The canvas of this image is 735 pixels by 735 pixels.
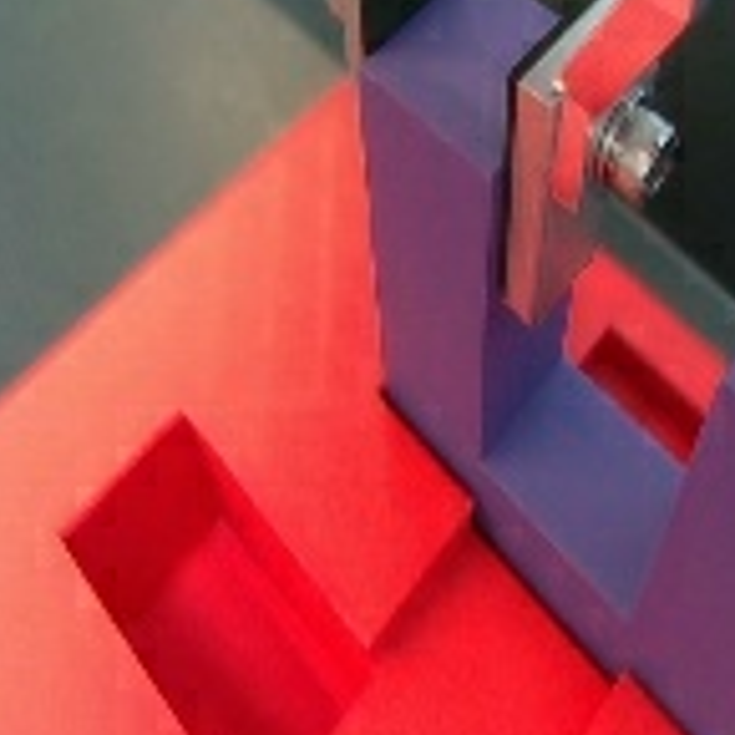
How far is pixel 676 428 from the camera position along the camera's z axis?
0.192 metres

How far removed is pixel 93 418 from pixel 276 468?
1.76 inches

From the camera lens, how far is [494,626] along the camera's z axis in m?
0.174

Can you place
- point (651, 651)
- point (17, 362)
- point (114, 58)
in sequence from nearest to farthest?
point (651, 651) → point (17, 362) → point (114, 58)

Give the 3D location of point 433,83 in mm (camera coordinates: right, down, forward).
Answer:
(11, -36, 132)

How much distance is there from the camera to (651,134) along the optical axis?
109mm

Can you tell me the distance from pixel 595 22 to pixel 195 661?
0.523ft

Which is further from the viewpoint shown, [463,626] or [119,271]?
[119,271]

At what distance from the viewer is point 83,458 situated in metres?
0.186

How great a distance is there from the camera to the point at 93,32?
0.323 m

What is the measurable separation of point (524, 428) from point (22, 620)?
0.112 m

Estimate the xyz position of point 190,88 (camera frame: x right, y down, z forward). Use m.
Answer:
(-0.067, -0.080, 0.308)

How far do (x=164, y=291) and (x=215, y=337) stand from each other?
0.017 m

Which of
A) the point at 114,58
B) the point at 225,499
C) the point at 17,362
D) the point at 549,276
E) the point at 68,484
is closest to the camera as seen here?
the point at 549,276

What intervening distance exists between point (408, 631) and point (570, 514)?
0.133ft

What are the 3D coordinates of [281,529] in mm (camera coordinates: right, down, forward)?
(-19, 27, 177)

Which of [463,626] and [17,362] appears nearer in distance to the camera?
[463,626]

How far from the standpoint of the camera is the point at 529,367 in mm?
173

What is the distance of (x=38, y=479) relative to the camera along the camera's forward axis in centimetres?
18.5

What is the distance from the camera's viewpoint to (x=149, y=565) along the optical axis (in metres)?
0.210

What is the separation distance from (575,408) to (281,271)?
7.9 cm

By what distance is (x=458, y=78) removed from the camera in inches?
5.17

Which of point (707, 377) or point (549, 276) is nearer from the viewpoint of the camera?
point (549, 276)
